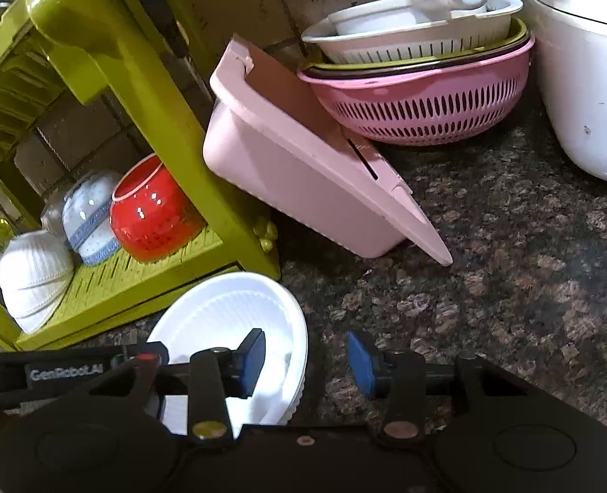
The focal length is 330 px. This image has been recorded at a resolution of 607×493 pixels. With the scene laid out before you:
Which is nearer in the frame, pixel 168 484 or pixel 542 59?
pixel 168 484

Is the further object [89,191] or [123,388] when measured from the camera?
[89,191]

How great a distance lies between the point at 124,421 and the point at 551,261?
0.856 feet

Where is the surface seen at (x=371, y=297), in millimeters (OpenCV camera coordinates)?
(50, 38, 237)

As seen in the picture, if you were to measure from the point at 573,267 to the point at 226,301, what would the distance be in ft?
0.823

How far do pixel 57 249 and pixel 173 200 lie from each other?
0.220 meters

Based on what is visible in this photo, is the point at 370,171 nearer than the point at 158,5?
No

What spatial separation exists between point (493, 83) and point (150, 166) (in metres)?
0.321

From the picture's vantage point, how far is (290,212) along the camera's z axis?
212 mm

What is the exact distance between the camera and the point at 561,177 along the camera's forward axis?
0.234m

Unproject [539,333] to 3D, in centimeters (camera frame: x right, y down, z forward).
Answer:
(15.1, 5.5, 16.4)

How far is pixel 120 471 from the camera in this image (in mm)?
38

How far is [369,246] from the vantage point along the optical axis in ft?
0.796

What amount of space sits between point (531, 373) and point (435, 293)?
0.090m

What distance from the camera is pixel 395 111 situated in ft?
0.844

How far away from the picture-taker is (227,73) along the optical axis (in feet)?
0.460

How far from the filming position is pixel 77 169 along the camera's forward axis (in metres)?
0.470

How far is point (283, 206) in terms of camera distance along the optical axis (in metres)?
0.206

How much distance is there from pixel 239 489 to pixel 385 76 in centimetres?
26.7

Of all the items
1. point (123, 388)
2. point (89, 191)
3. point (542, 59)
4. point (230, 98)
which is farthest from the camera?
point (89, 191)

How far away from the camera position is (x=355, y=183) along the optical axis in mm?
157

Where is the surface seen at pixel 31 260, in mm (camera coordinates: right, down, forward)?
(-330, 14, 295)

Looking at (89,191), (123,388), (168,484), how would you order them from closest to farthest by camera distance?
(168,484) < (123,388) < (89,191)
